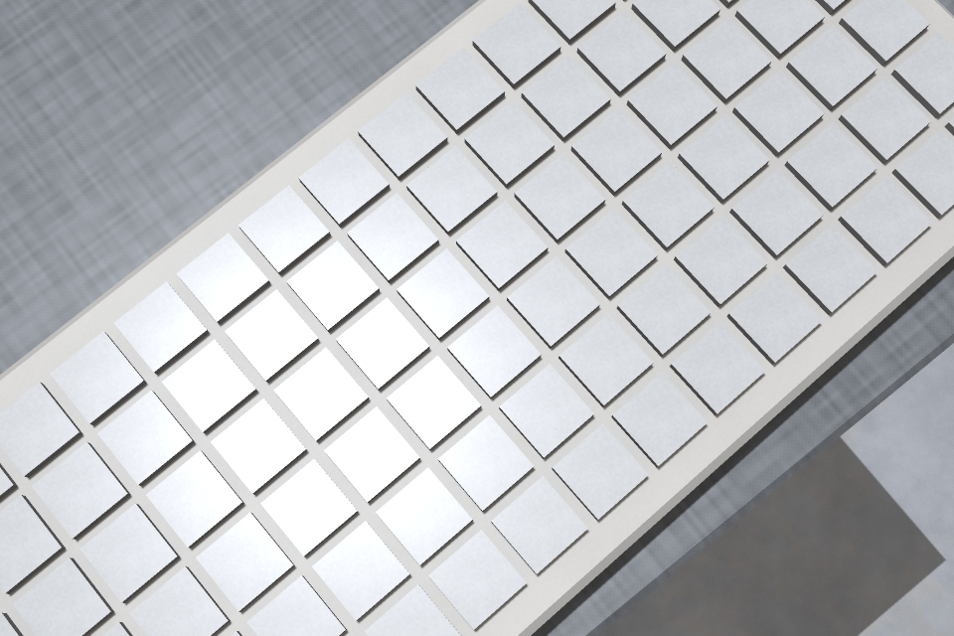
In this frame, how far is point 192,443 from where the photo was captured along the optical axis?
295 mm

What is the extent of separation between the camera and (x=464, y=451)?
0.29 m

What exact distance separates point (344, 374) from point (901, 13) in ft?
0.56

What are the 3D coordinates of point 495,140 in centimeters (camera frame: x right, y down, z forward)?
(0.5, -4.4, 31.1)

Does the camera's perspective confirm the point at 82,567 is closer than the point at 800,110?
Yes

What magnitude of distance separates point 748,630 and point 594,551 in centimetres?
65.4

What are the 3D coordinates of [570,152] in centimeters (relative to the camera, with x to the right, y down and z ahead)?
(2.4, -4.2, 31.3)

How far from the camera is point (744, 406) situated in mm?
298

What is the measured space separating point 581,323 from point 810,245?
59mm

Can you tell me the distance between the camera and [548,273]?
30.3 centimetres

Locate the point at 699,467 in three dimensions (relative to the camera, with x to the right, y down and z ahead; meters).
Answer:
(0.053, 0.035, 0.294)

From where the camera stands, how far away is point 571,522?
0.945ft

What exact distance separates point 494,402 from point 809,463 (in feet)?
2.23

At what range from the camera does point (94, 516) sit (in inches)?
11.36

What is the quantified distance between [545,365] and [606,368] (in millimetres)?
15

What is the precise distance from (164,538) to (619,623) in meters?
0.66

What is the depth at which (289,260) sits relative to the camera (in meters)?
0.30

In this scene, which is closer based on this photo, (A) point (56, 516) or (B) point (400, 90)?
(A) point (56, 516)

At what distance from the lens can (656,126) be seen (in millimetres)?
312

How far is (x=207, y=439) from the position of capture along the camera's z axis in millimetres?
296
